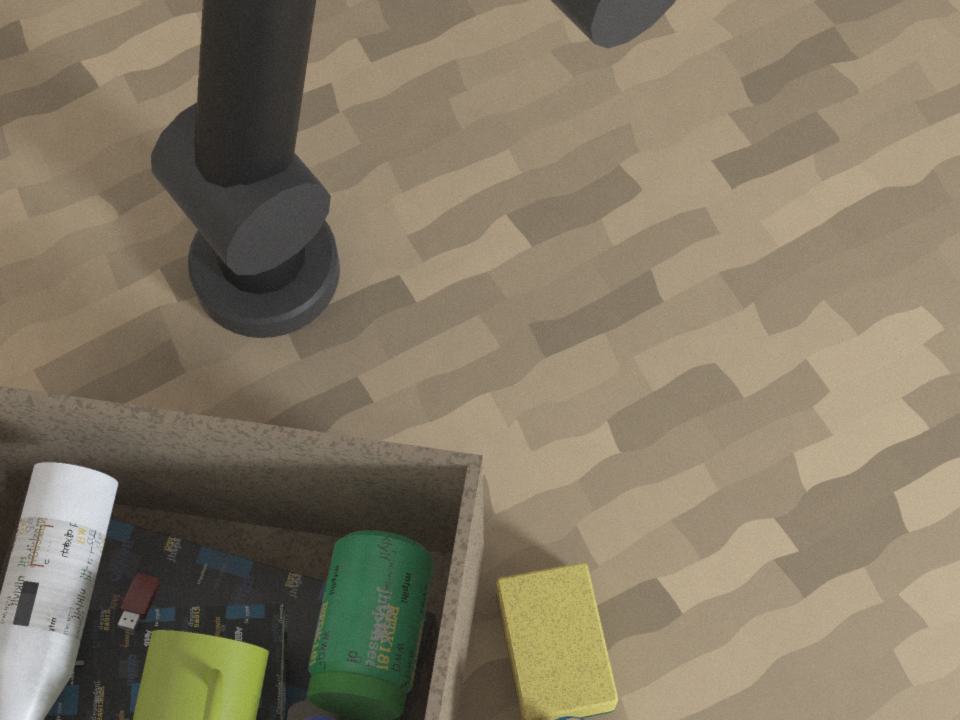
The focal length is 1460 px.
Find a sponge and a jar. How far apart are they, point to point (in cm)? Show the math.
Sponge: at (556, 644), depth ≈ 114.2 cm
Jar: at (370, 625), depth ≈ 99.5 cm
Offset across the image ≈ 14.1 cm
Depth offset = 114.2 - 99.5 = 14.7 cm
Straight-line distance = sqrt(offset across the image^2 + depth offset^2) = sqrt(14.1^2 + 14.7^2) = 20.4 cm
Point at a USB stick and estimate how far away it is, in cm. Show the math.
Position in the image: (138, 601)
Edges: (125, 629), (149, 576)
Size in pixels = sqrt((149 - 125)^2 + (629 - 576)^2) = 58 px
Physical size ≈ 4.3 cm
Distance from the camera = focal length * physical size / size in pixels = 1460 * 4.3 / 58 = 108.2 cm
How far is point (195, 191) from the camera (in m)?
1.14
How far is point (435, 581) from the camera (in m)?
1.20
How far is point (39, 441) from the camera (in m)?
1.11
